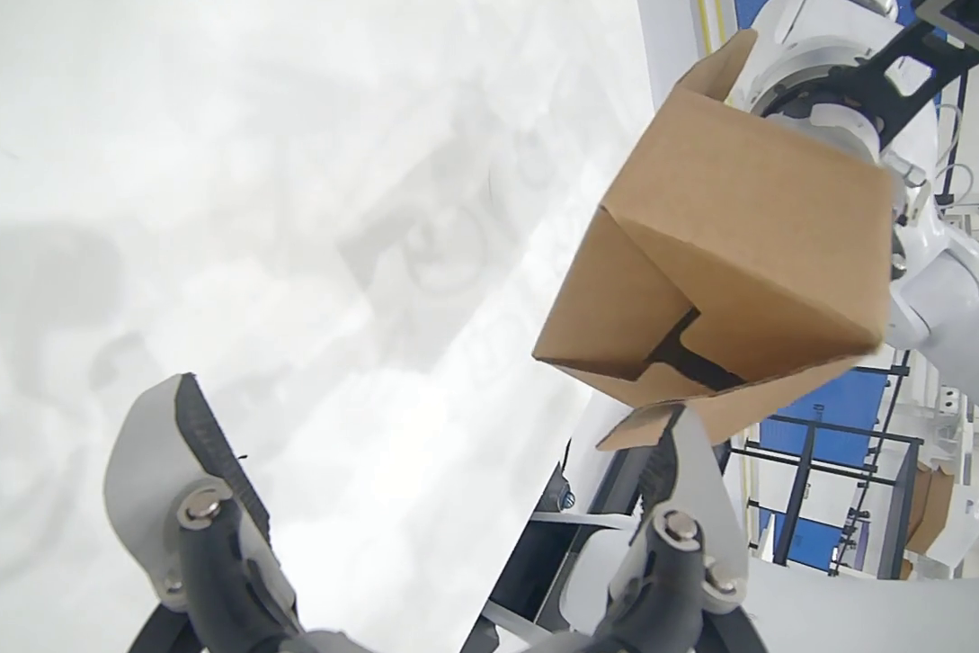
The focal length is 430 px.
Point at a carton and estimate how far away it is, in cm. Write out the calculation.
Pixel: (709, 264)
Endpoints: (614, 180), (888, 318)
Apparent size = sqrt((888 - 614)^2 + (318 - 180)^2) = 307 px
True size: about 7.9 cm
Distance = focal length * true size / apparent size = 430 * 7.9 / 307 = 11.1 cm
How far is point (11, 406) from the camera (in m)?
0.147
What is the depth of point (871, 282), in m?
0.107
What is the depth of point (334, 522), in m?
0.268
